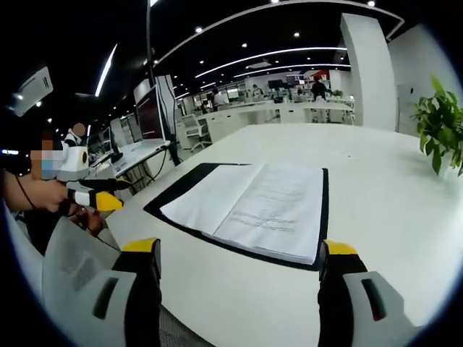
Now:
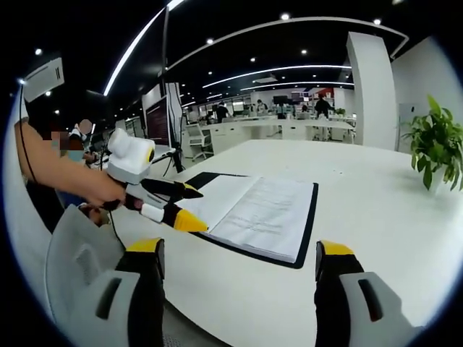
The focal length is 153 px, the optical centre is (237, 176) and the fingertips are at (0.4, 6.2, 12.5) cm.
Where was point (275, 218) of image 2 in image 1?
[288, 212]
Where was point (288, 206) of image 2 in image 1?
[300, 196]
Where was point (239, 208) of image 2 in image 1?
[245, 202]
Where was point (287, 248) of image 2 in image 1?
[305, 248]
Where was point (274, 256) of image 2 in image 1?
[290, 258]
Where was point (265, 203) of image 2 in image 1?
[273, 194]
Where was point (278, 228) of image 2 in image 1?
[293, 223]
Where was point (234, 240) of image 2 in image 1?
[242, 242]
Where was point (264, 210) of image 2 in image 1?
[274, 202]
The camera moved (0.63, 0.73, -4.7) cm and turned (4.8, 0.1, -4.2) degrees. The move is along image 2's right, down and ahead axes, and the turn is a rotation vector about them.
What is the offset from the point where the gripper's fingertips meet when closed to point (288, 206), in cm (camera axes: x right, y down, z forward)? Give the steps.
In image 1: (300, 196)
Lens distortion: small
Without the rotation = (300, 196) rotated by (-4.8, -0.1, 4.2) degrees = (299, 214)
Disparity in x = 299 - 288 = 11 px
Pixels from centre = 299 - 237 = 62 px
Depth = (focal length * move right - pixels from centre * move ahead) / disparity = (153 * 0.63 - 62 * (-4.7)) / 11 = (96.39 - (-291.4)) / 11 = 387.79 / 11 = 35.3 cm
Right of the camera ≈ 12.3 cm
Down from the camera ≈ 7.2 cm
Offset = (right, down, depth) - fingertips = (12.3, 7.2, 35.3) - (0.4, 6.2, 12.5) = (11.9, 1.0, 22.8) cm
Would closing now pinch that exact spot? no
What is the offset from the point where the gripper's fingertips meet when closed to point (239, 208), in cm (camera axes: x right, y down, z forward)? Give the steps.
In image 1: (245, 202)
Lens distortion: small
Without the rotation = (245, 202) rotated by (-4.8, -0.1, 4.2) degrees = (242, 216)
Disparity in y = 216 - 208 = 8 px, too small to triangulate
Depth by eye ≈ 37.8 cm
Right of the camera = (x - centre x) * depth / focal length = (239 - 237) * 37.8 / 153 = 0.5 cm
Down from the camera = (y - centre y) * depth / focal length = (208 - 176) * 37.8 / 153 = 7.9 cm
Offset = (right, down, depth) - fingertips = (0.5, 7.9, 37.8) - (0.4, 6.2, 12.5) = (0.1, 1.7, 25.3) cm
Would closing now pinch that exact spot? no
